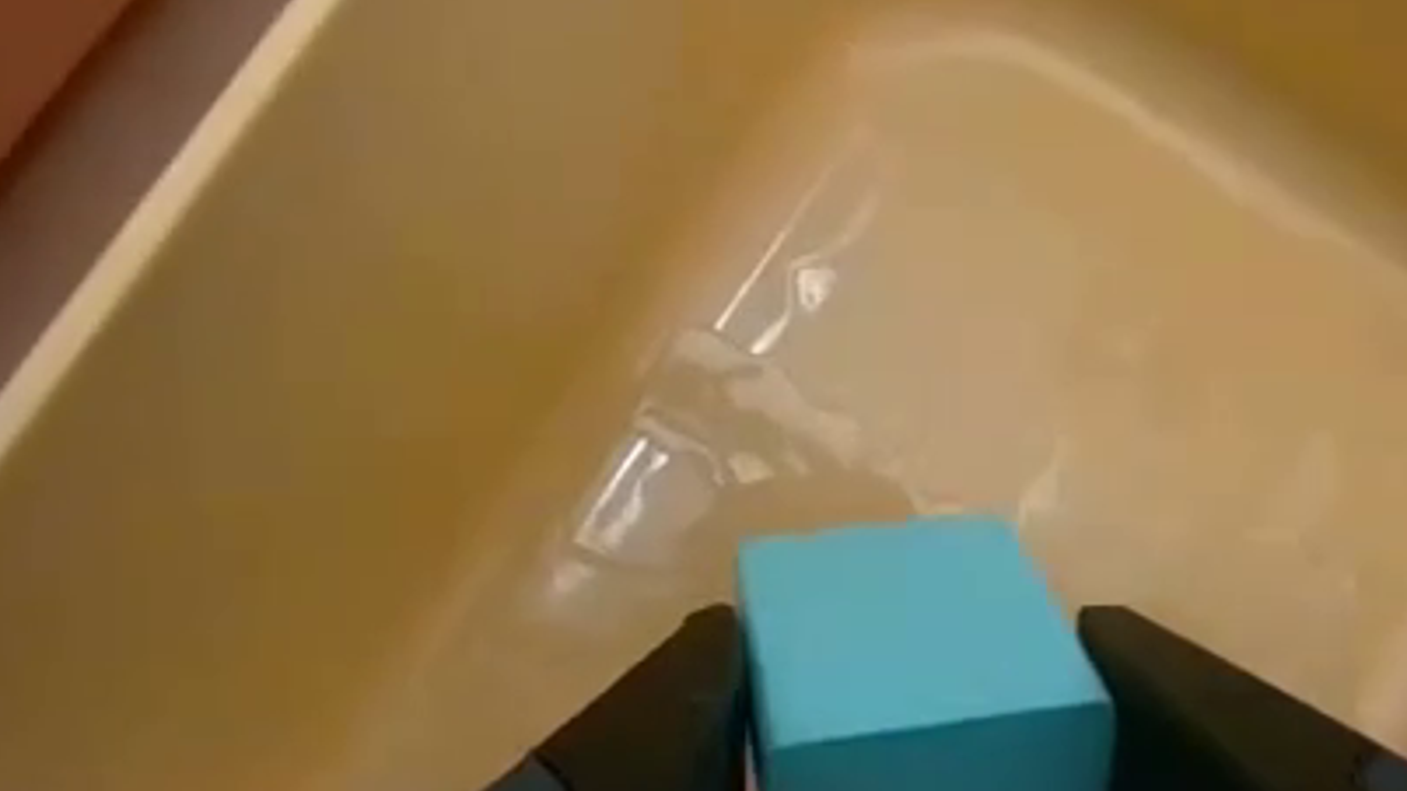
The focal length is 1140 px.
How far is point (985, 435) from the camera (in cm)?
15.0
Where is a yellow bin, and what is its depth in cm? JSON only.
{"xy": [1163, 187], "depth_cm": 15.2}
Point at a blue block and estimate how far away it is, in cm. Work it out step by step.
Position in the image: (929, 694)
Edges: (760, 760), (1112, 725)
Size in pixels = √((1112 - 760)² + (760 - 725)²) = 354 px
Physical size ≈ 2.8 cm
Distance from the camera = focal length · physical size / size in pixels = 1140 · 2.8 / 354 = 9.0 cm
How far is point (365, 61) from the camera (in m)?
0.079
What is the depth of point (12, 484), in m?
0.074
